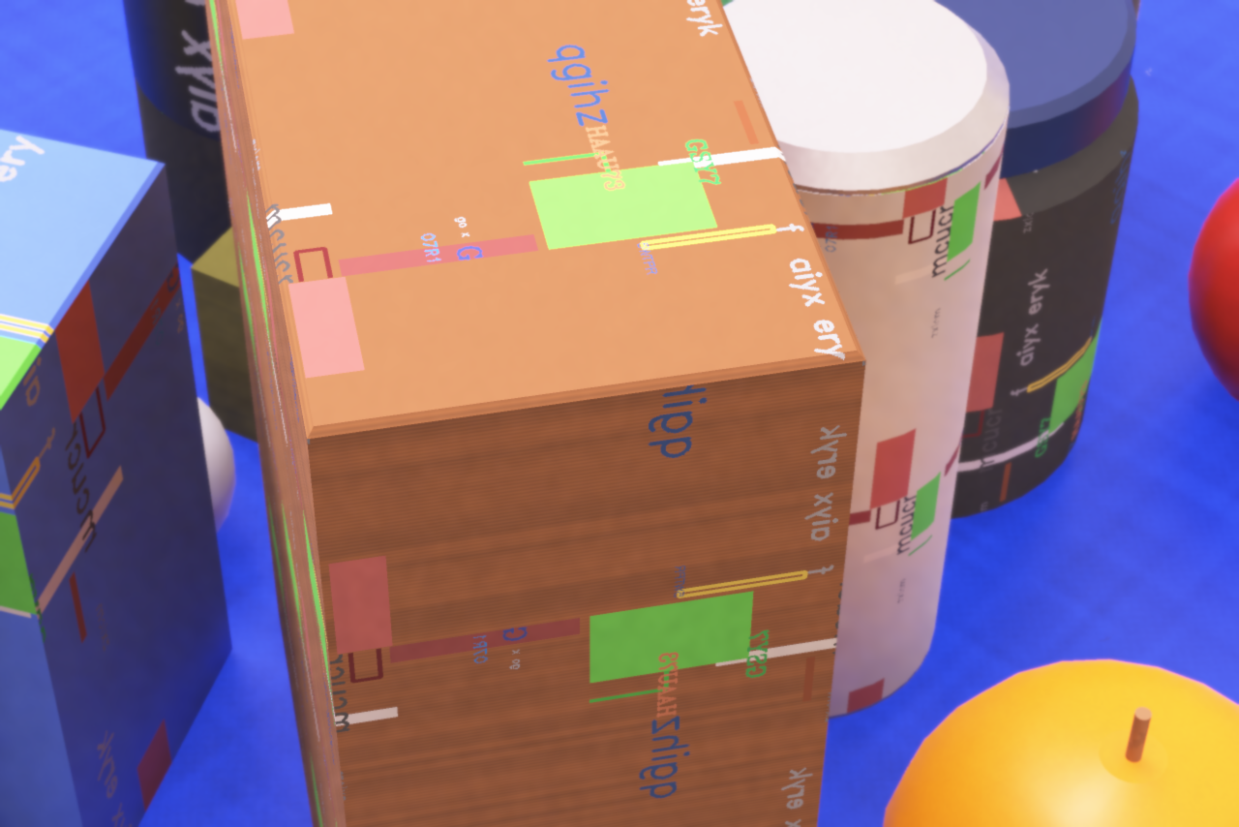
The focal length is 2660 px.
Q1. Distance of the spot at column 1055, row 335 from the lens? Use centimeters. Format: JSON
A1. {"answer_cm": 49.6}

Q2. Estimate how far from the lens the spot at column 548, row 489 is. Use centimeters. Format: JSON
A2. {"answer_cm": 27.0}

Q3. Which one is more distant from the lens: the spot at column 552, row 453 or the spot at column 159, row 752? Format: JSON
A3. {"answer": "spot at column 159, row 752"}

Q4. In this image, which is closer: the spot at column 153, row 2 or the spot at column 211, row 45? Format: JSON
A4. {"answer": "spot at column 211, row 45"}

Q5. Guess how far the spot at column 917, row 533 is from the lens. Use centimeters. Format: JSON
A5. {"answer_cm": 46.2}

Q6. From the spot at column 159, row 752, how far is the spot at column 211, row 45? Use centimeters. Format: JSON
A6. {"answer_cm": 13.6}

